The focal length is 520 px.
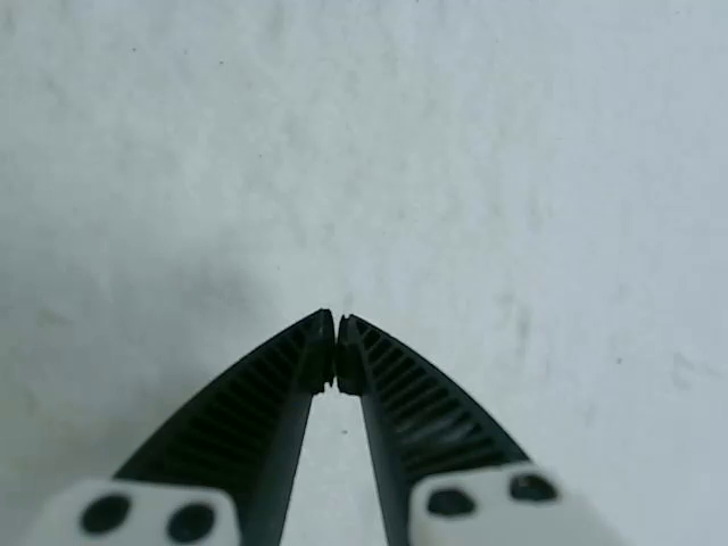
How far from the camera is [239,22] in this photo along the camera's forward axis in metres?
0.17

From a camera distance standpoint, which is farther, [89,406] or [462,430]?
[89,406]

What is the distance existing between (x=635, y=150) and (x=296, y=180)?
161mm

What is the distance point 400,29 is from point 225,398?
15.3 cm

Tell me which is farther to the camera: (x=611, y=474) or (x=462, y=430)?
(x=611, y=474)

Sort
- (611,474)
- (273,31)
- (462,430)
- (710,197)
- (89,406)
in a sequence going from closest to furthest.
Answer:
(462,430), (89,406), (273,31), (611,474), (710,197)

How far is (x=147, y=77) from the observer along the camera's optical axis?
154mm

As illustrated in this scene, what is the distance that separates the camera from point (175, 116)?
0.16 meters

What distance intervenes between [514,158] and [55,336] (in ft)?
0.56

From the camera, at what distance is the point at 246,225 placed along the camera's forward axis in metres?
0.16

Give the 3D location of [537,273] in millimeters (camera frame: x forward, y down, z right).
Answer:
(204, 3, 71)

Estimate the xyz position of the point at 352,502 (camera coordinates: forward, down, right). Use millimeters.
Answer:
(162, 74, -2)

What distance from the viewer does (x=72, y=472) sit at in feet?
0.44

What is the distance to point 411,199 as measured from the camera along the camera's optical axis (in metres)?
0.18

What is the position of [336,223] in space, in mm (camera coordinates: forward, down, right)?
(172, -14, -7)

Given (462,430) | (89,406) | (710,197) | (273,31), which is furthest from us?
(710,197)

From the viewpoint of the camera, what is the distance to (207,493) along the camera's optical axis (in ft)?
0.25

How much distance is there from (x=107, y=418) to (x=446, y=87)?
0.16 m

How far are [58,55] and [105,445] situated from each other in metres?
0.11

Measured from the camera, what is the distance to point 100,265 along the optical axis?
0.14 m

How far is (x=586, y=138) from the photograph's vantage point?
223 mm

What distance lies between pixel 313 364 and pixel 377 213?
0.08m

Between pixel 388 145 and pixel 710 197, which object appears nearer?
pixel 388 145
